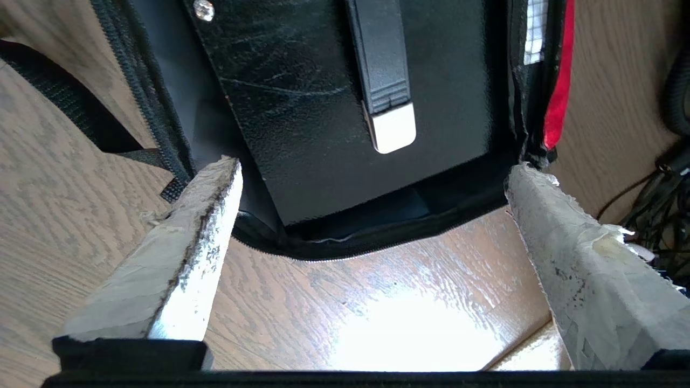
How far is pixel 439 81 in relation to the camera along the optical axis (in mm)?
202

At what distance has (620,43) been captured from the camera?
0.39 m

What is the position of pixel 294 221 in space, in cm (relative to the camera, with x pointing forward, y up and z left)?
(21.7, -1.6, 3.3)

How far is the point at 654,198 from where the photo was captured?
0.53 meters

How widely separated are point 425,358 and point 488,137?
1.452 feet

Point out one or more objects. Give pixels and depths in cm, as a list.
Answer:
- shiny metal handle mount [392, 128]: 19.7 cm
- flat black rigid case [345, 107]: 19.3 cm
- floor [378, 313]: 47.5 cm

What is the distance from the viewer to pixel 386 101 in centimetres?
18.7

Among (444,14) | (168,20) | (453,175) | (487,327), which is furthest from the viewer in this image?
(487,327)

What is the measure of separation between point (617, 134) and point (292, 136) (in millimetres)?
473

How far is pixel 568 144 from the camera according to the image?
44.0 cm

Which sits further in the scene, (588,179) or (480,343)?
(480,343)

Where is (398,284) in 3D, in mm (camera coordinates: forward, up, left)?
(461, -119, -68)

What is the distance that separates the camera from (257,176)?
19.9 cm

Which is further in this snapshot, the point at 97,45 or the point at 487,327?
the point at 487,327

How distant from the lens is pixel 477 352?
0.59 meters

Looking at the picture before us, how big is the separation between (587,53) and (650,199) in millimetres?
297

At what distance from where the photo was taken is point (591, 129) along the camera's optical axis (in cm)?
44.0

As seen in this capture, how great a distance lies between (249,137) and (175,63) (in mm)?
48
